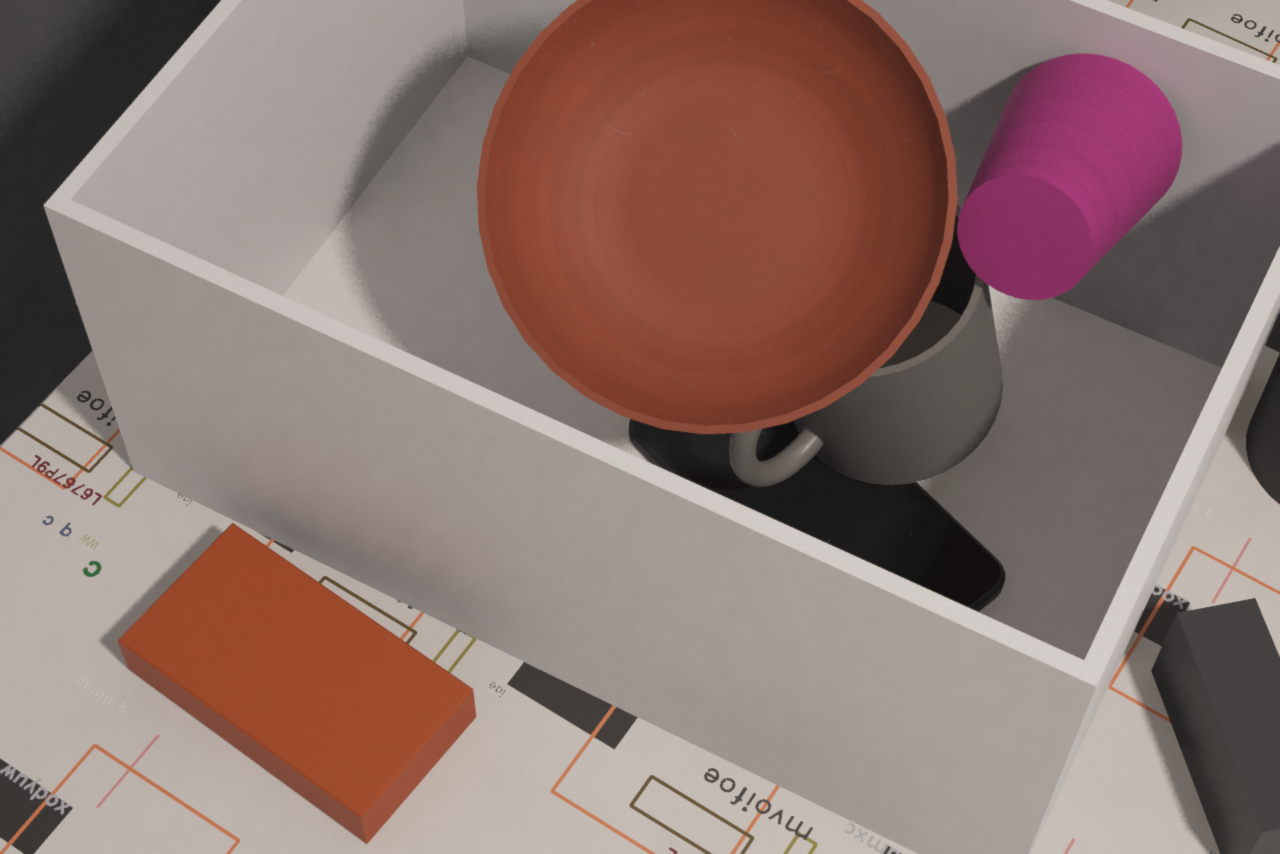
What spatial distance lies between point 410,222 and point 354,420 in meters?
0.217

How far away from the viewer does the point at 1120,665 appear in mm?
853

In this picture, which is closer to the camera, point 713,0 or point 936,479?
point 713,0

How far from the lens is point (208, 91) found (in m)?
0.811

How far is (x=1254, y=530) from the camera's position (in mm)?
887

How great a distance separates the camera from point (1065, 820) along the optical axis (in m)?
0.818

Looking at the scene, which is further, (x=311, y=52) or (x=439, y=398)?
(x=311, y=52)

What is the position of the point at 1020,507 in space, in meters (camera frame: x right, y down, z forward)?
(0.151, 0.032, 0.888)

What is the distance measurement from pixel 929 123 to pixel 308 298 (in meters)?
0.293

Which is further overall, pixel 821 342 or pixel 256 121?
pixel 256 121

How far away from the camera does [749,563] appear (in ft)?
2.313

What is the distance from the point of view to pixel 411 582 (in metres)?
0.846

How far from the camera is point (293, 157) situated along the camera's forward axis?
2.939 ft

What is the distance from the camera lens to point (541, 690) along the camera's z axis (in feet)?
2.772

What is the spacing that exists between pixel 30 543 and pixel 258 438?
126mm

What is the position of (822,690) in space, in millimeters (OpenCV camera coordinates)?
(61, 88, 748)

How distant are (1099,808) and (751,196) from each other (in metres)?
0.258
